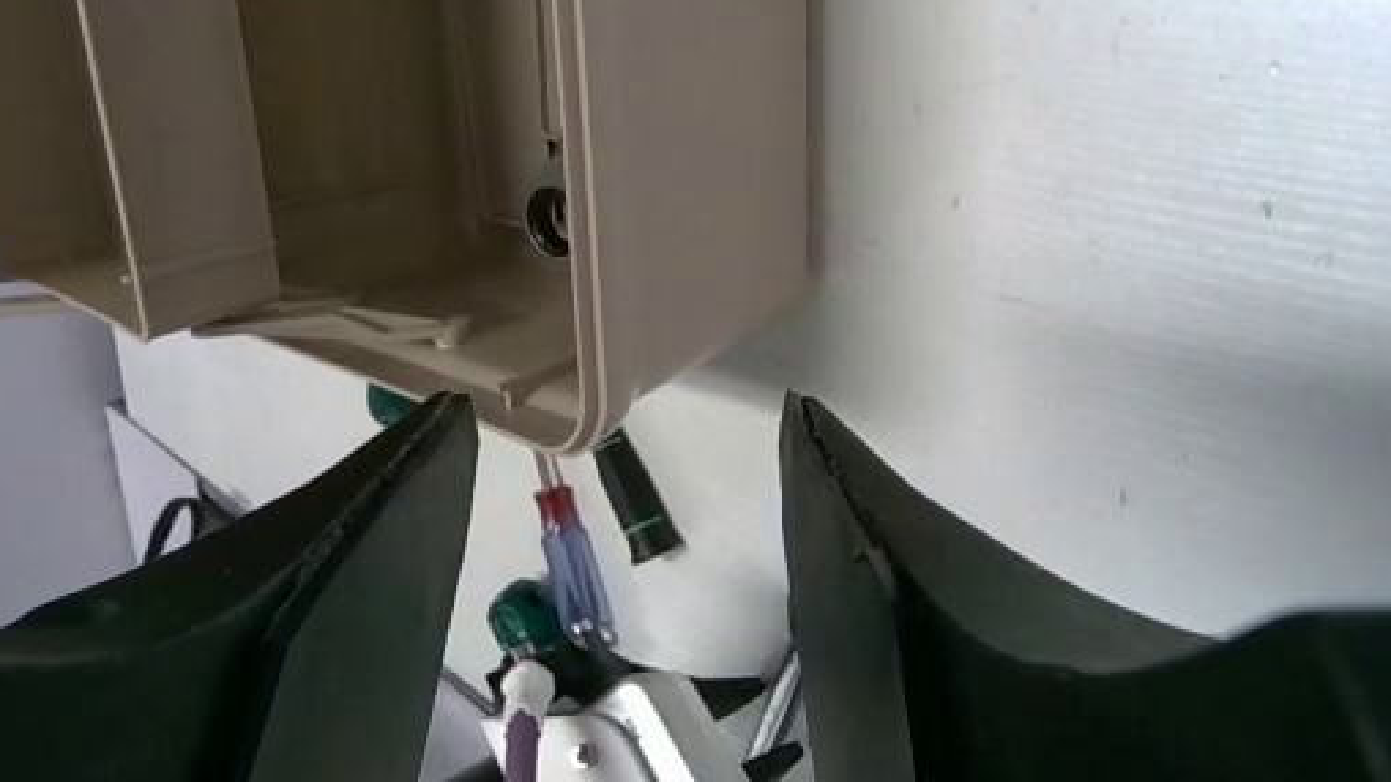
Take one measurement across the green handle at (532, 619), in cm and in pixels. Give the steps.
Actual size ≈ 3.2 cm
Endpoints: (492, 635), (556, 610)
Apparent size = √((556 - 492)² + (635 - 610)²) = 69 px
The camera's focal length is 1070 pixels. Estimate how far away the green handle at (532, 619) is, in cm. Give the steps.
Distance = focal length × actual size / apparent size = 1070 × 3.2 / 69 = 49.6 cm
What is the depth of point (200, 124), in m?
0.314
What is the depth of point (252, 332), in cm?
33.9
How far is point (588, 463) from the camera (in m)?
0.458
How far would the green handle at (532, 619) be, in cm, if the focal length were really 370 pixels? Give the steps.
Distance = focal length × actual size / apparent size = 370 × 3.2 / 69 = 17.2 cm
